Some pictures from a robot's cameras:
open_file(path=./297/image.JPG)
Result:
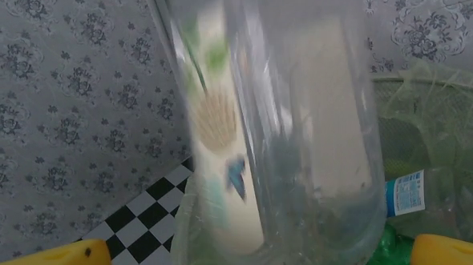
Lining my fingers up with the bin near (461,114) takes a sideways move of 16.0cm to the right.
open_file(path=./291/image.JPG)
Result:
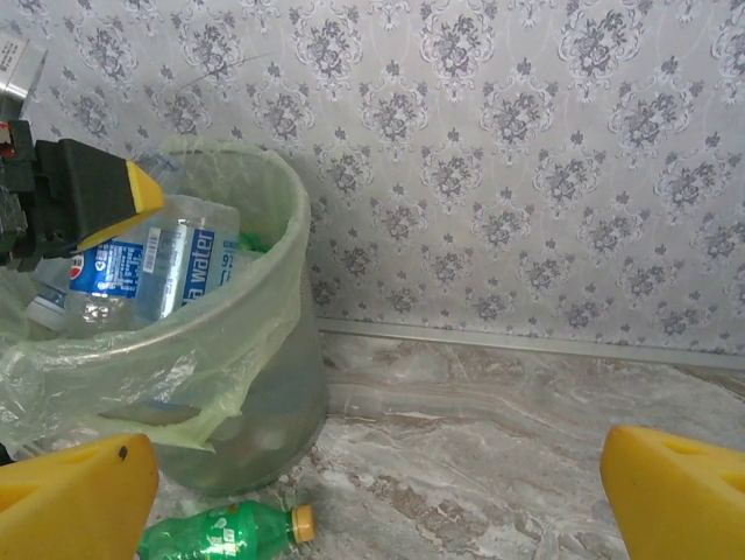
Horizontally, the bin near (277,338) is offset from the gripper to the left.
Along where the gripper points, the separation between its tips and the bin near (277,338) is 21.5cm.
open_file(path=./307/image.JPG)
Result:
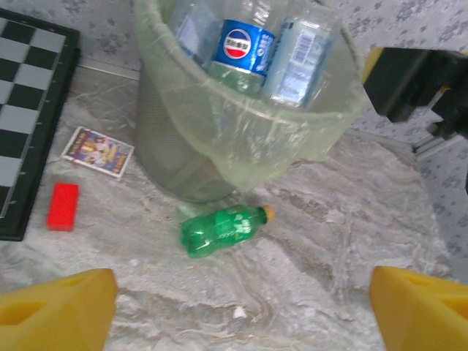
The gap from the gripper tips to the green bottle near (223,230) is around 34.1cm.
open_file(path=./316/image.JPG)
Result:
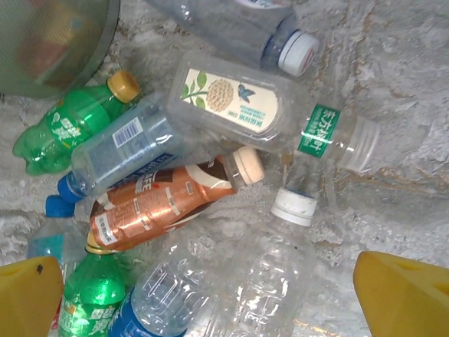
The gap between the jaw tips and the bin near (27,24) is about 27.6cm.
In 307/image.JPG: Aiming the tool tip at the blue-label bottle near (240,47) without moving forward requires 0.1cm to the left and 6.4cm up.
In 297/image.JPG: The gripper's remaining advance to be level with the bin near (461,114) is 15.8cm.
